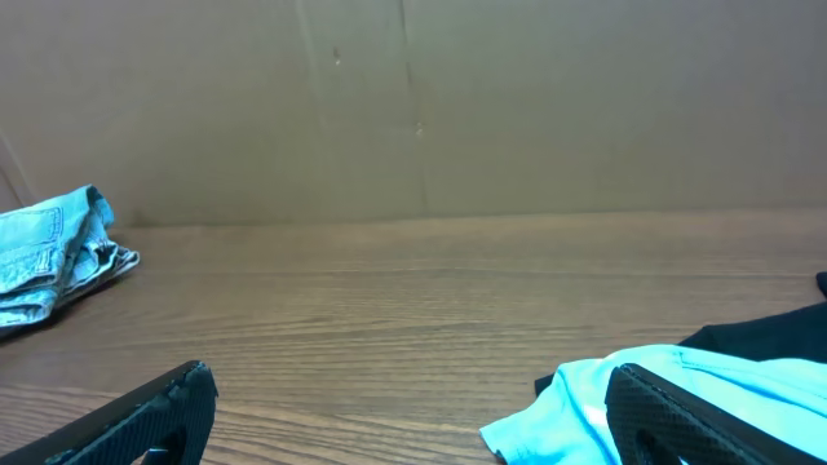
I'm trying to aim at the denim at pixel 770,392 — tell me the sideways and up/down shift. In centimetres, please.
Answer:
Shift it 24 centimetres right and 14 centimetres down.
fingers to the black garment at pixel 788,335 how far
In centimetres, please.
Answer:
Close to 38 centimetres.
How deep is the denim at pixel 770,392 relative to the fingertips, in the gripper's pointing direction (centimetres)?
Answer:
Roughly 14 centimetres.
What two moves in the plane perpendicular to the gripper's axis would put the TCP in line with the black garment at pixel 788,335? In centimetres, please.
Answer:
Move 29 centimetres right and 14 centimetres down.
